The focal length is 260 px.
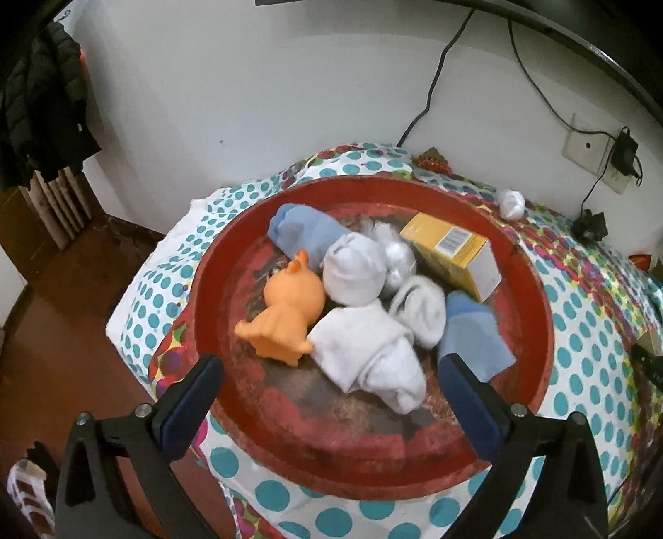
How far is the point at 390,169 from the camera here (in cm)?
34.4

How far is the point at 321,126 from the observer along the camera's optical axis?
1.416 feet

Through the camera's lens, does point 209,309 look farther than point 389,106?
No

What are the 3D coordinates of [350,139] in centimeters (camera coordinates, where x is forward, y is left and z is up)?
(43.3, -3.7, 27.0)

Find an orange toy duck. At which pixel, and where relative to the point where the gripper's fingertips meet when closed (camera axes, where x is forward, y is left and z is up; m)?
[286,315], offset (0.037, 0.029, 0.012)

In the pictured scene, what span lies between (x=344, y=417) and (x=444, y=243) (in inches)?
5.79

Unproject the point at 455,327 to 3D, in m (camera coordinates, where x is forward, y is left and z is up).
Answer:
(0.167, -0.090, -0.033)

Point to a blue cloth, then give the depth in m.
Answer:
(473, 336), 0.160 m

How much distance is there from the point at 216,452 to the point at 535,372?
253 millimetres

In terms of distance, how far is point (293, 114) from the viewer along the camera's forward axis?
430 millimetres

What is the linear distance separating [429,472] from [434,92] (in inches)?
18.57

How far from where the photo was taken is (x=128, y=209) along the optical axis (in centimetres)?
111.9

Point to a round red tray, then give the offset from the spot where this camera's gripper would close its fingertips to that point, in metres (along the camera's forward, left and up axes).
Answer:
(535,290), offset (0.058, -0.196, 0.026)

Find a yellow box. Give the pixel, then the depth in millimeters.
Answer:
(452, 249), 170 millimeters

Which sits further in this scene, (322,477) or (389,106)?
(389,106)

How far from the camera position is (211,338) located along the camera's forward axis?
0.189 m

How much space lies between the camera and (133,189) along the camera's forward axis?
0.920 meters

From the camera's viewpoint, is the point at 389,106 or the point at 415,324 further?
the point at 389,106

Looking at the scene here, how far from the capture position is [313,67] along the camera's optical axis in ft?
1.108

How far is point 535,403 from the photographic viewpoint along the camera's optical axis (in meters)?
0.120

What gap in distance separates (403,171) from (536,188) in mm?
263
